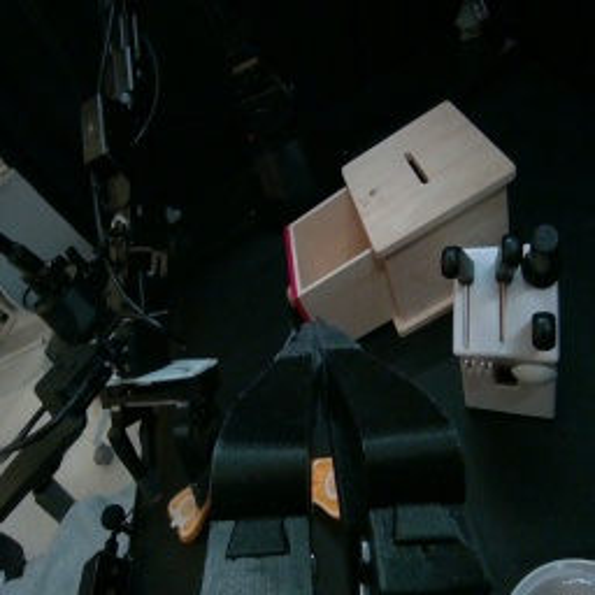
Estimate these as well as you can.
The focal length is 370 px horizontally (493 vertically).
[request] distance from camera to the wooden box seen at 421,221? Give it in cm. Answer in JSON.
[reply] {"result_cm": 37.5}
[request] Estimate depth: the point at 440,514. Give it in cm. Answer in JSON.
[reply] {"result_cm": 7.2}
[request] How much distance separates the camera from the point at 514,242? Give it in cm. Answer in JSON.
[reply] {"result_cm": 24.4}
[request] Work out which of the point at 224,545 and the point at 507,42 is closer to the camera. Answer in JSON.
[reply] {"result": "point at 224,545"}
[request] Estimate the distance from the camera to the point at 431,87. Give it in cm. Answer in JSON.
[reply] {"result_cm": 66.6}
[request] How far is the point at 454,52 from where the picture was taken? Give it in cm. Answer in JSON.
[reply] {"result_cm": 69.5}
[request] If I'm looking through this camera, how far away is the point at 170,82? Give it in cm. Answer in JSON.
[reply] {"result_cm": 70.5}
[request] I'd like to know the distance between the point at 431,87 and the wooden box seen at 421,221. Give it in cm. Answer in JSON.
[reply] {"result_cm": 38.9}
